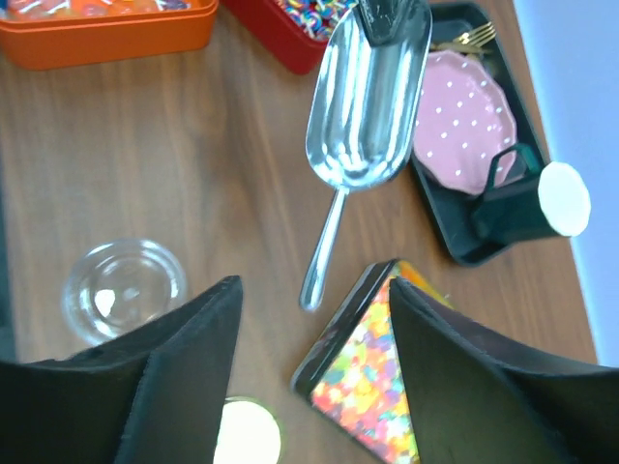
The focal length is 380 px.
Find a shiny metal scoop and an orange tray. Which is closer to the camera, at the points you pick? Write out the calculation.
Shiny metal scoop: at (368, 86), depth ≈ 20.8 cm
Orange tray: at (50, 43), depth ≈ 30.6 cm
Comparison: 20.8 < 30.6
Closer: shiny metal scoop
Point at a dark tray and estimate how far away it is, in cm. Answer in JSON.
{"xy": [448, 205], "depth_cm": 49.3}
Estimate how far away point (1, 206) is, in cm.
30.4
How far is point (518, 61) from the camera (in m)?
0.609
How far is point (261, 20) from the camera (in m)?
0.393
